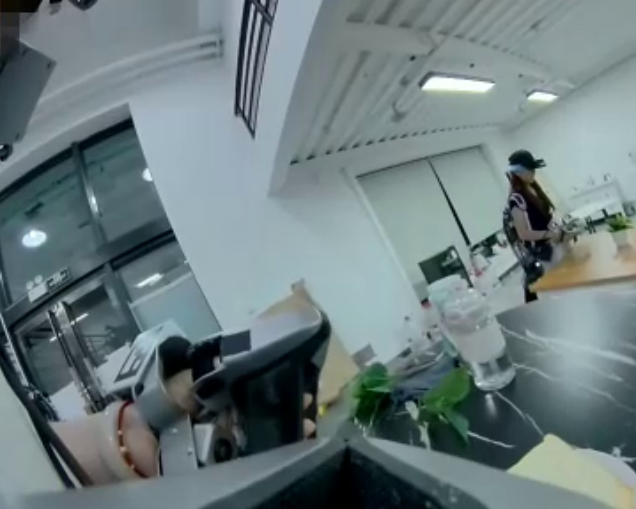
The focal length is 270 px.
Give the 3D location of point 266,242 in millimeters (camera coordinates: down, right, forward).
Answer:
(-154, -609, 3206)

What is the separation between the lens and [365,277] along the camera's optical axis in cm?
338.0

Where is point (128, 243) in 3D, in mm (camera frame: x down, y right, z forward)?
(-212, -2386, 3089)

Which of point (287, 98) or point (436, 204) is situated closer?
point (287, 98)

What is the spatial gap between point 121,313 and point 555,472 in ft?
12.390

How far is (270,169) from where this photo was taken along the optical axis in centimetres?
291.0

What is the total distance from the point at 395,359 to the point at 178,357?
3.430 m

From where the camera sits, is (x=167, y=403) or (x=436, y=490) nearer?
(x=436, y=490)

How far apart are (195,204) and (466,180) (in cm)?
465.5

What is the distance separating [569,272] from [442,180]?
143.45 inches

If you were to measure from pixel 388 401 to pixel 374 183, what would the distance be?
3.865 m

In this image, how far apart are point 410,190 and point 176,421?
4520mm

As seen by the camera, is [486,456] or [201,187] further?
[201,187]

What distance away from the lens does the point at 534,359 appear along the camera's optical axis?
371 mm

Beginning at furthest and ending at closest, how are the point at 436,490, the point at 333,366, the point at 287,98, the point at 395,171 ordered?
the point at 395,171 > the point at 333,366 > the point at 287,98 > the point at 436,490

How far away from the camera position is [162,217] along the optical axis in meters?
3.259

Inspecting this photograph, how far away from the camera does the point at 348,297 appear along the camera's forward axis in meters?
3.250

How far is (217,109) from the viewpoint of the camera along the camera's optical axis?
11.445ft

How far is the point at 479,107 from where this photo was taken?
12.400 feet

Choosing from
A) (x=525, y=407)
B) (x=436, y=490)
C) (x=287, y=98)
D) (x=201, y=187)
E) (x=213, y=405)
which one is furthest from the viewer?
(x=201, y=187)

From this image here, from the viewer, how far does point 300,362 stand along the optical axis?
6.72 inches

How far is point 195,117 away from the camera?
3386 millimetres

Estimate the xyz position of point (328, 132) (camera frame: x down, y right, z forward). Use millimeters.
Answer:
(-1442, 108, 3113)
